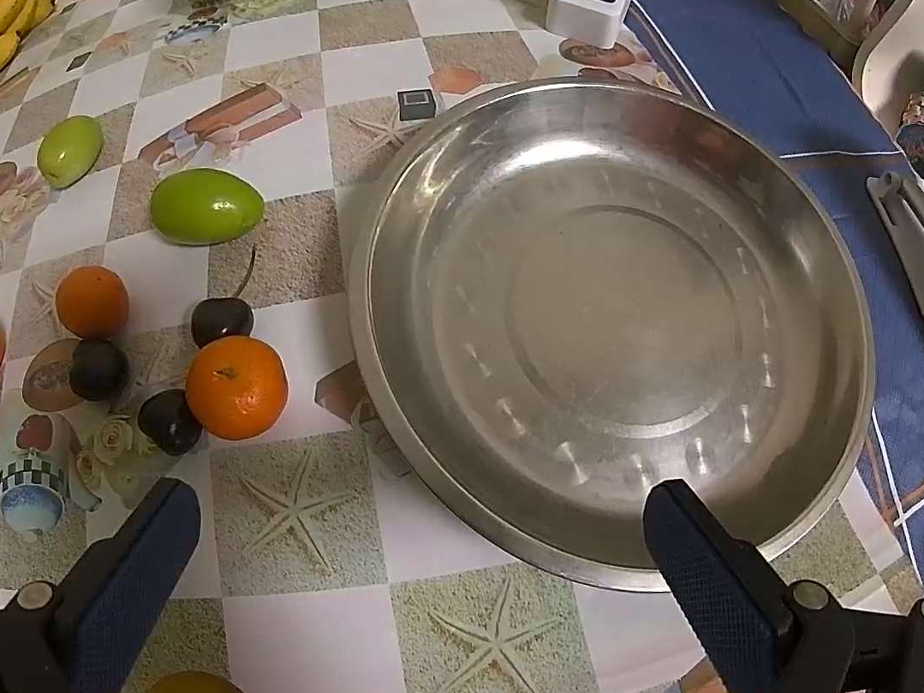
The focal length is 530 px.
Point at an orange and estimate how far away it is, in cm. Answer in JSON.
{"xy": [237, 379], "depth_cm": 18.0}
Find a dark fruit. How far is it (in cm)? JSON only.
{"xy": [165, 418], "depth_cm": 18.9}
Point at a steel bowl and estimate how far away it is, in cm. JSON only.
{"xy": [599, 298], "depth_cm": 22.3}
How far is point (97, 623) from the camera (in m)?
0.06
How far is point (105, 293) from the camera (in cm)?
21.0
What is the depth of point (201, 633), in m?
0.17
